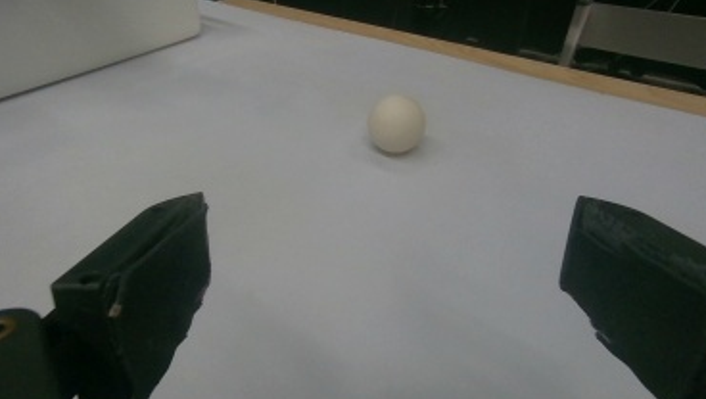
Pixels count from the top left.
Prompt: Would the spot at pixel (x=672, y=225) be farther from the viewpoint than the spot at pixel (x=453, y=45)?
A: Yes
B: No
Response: B

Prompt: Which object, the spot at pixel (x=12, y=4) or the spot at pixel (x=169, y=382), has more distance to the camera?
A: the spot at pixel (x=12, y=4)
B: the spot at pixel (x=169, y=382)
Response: A

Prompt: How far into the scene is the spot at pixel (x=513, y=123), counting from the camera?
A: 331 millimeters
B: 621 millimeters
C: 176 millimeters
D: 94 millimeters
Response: A

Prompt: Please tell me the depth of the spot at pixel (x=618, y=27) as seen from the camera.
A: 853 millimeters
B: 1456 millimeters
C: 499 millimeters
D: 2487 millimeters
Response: B

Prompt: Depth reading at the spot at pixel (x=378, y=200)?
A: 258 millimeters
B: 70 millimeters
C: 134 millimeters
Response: A

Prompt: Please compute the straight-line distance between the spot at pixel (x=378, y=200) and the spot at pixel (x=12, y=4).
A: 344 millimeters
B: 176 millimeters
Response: A

